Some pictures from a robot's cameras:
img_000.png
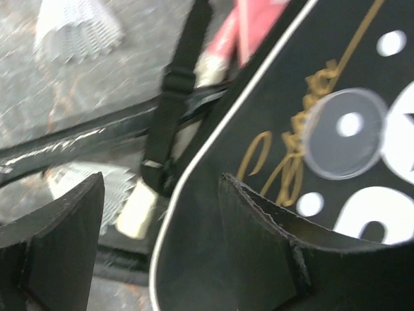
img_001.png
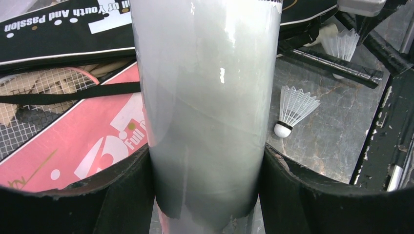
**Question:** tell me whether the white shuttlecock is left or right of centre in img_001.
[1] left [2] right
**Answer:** 2

